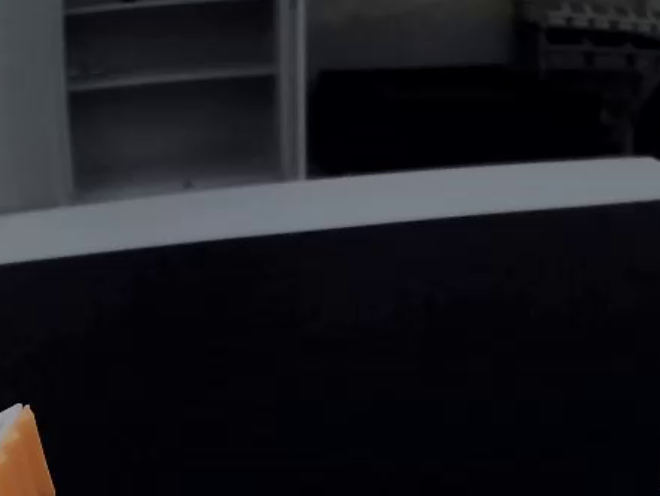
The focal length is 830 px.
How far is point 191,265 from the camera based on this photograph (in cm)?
81.9

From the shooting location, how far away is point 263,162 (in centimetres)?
398.4

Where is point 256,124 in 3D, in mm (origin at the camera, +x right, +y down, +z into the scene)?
(-364, -605, 3983)

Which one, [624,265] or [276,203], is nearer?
[624,265]

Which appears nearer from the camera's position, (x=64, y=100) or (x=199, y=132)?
(x=64, y=100)

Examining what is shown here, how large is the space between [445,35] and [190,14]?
1.36 m

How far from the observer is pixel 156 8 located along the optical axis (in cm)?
368.0

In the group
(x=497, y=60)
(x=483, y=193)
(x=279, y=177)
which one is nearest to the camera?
(x=483, y=193)

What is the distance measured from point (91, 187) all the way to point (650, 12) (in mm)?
3241

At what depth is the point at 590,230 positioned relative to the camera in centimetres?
90.2

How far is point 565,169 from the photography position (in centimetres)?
123.0

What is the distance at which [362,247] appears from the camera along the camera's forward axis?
2.808 feet

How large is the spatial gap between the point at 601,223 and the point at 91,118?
3280 millimetres

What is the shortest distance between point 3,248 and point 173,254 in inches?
9.60

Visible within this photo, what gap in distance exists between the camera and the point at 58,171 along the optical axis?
11.167ft

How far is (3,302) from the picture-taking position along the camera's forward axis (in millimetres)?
734

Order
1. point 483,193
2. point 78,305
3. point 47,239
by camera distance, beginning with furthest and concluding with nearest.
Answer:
point 483,193
point 47,239
point 78,305

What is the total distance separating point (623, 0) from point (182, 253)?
4173 mm

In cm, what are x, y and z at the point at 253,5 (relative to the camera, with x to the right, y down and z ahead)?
(-37.6, -116.7, 377.0)

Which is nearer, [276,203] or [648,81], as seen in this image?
[276,203]

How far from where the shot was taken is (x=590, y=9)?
408.9cm

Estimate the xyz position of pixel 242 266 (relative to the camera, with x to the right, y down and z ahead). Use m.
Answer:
(-0.086, 0.018, 0.810)

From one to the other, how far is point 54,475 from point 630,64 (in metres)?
4.28
